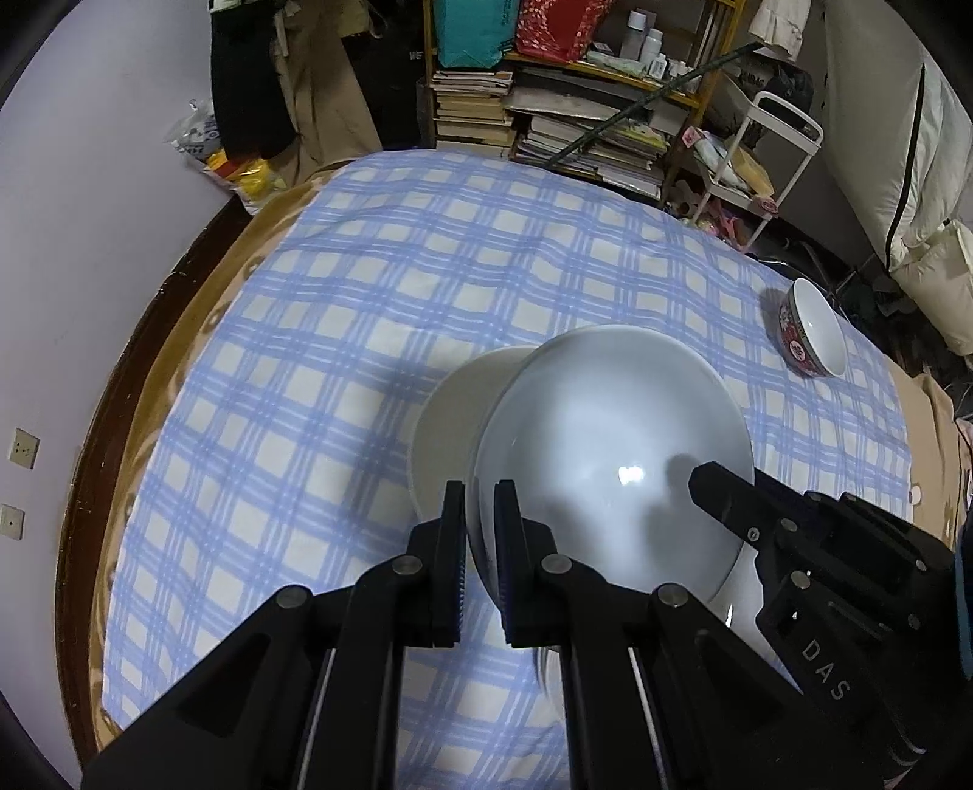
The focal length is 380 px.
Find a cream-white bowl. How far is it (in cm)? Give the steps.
Pixel: (456, 419)
Edges: (413, 504), (491, 351)
Size in pixels = sqrt((491 - 413)^2 + (504 - 351)^2) = 172 px
Actual size ≈ 9.6 cm
Depth = focal length * actual size / size in pixels = 380 * 9.6 / 172 = 21.2 cm
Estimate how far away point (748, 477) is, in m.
0.116
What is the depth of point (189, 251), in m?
0.793
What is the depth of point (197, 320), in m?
0.375
